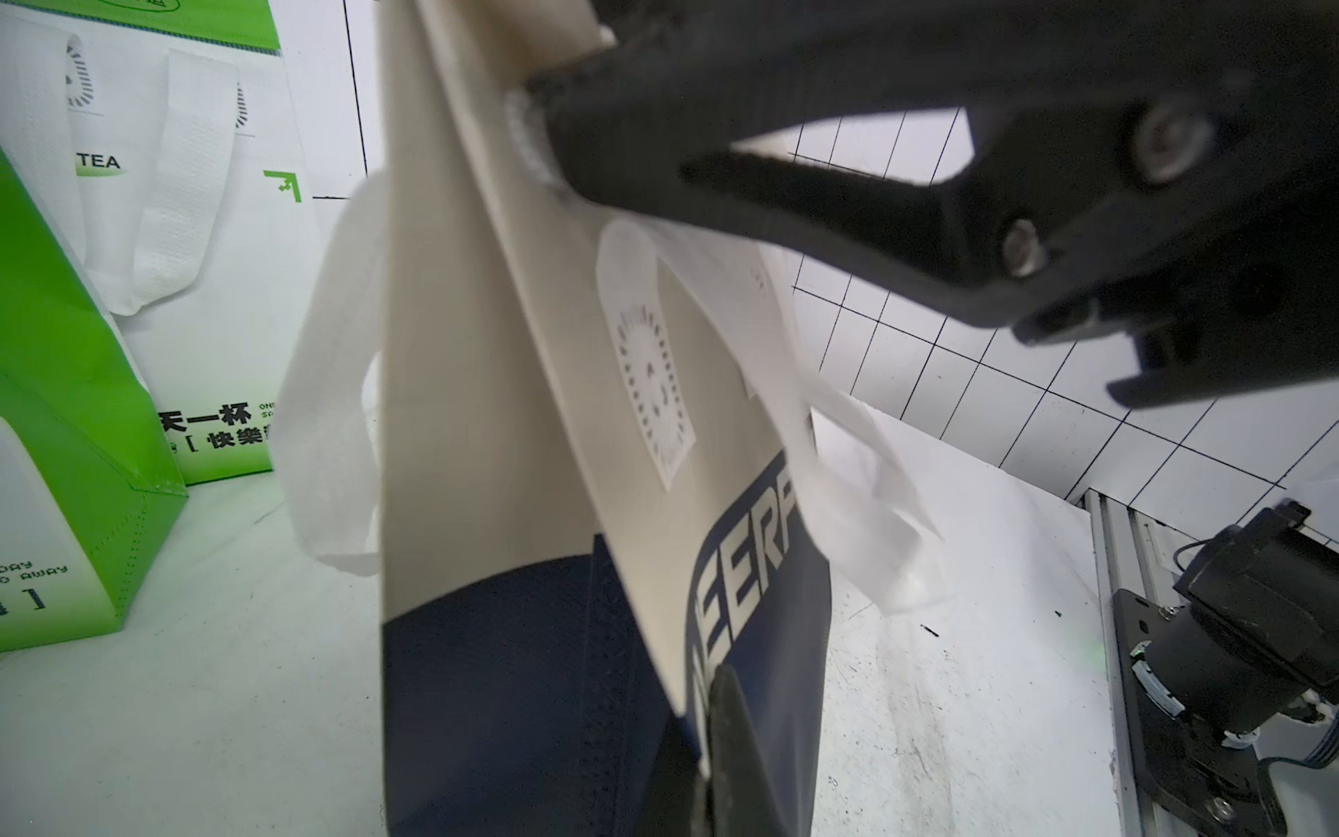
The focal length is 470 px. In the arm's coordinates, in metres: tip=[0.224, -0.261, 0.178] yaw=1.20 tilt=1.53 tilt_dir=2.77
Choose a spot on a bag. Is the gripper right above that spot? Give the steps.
Bag: pixel (146, 123)
Going straight down, the gripper lands at: (693, 686)
Error right in the image ≈ -0.284 m
Error up in the image ≈ 0.209 m
Image right, in the arm's axes = (cos(yaw), sin(yaw)) = (cos(1.20), sin(1.20)) = (0.362, 0.932)
Image up, in the arm's axes = (-sin(yaw), cos(yaw)) = (-0.932, 0.362)
Move = error right × image right + error up × image up = -0.284 × (0.362, 0.932) + 0.209 × (-0.932, 0.362) = (-0.298, -0.189) m
New position = tip + move = (0.224, -0.261) + (-0.298, -0.189) = (-0.074, -0.450) m
Length of the move = √((-0.298)² + (-0.189)²) = 0.353 m
Lined up (within 0.02 m)? 0.353 ≥ 0.02, so no
